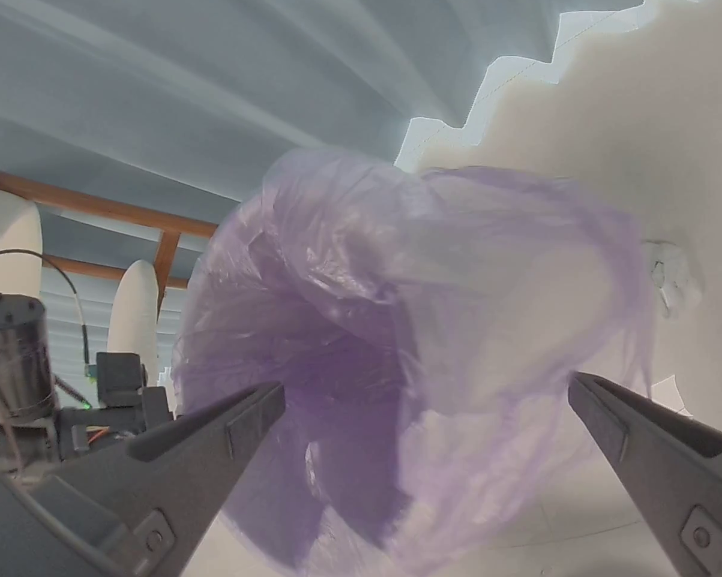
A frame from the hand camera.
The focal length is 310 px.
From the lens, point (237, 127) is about 501 millimeters away.
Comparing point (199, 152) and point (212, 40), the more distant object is point (199, 152).
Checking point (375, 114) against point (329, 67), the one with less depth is point (329, 67).
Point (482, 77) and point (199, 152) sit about 520 millimeters from each other.
